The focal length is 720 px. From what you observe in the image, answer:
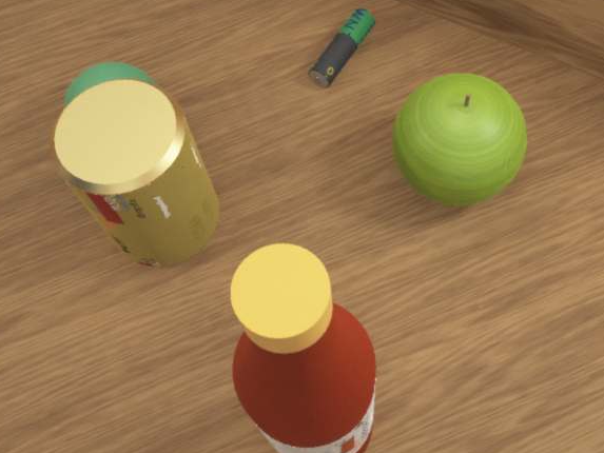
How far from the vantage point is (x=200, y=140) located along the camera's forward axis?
0.514 m

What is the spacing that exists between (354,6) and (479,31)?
97 mm

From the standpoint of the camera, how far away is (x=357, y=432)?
32.7 cm

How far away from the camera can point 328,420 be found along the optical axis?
0.280 meters

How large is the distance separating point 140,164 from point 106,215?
4.3 cm

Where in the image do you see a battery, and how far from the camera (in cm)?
(342,47), 51.7 cm

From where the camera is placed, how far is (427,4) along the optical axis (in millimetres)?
539

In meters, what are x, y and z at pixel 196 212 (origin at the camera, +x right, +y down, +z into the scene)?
(-0.064, -0.009, 0.438)

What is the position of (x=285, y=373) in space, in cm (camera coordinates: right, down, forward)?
(-0.6, 5.1, 24.8)

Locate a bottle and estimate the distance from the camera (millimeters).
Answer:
(302, 361), 237 millimeters

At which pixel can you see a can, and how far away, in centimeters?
[137, 170], 37.9 centimeters

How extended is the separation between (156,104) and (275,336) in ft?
0.729

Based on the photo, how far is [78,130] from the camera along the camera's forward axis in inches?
15.46

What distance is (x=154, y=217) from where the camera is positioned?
0.410 metres

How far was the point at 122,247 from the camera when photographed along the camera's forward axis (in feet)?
1.488

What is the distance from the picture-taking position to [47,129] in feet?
1.734
